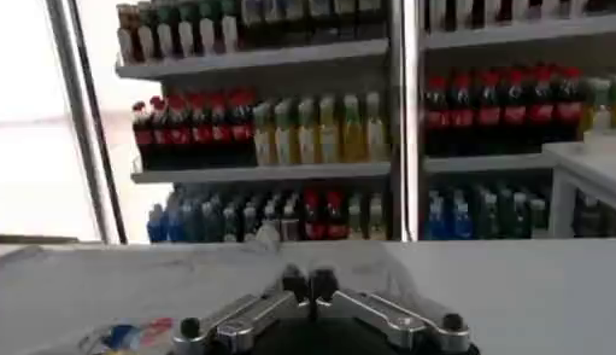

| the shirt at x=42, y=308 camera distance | 42 centimetres |
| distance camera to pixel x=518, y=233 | 122 centimetres |
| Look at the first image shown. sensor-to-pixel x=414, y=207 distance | 114 centimetres |
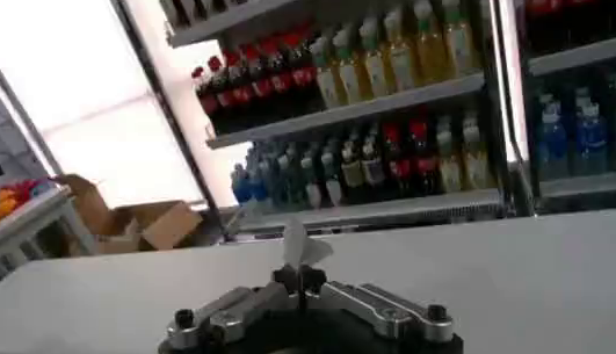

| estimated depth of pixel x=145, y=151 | 238 centimetres |
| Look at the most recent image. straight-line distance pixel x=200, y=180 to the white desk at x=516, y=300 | 209 centimetres |
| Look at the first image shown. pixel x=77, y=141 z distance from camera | 212 centimetres |
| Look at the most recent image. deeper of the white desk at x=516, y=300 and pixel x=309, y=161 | Pixel x=309, y=161 |
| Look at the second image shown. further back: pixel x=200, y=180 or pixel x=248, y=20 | Pixel x=200, y=180 |
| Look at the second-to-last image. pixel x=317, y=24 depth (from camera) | 125 centimetres |
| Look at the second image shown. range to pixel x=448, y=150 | 109 centimetres |
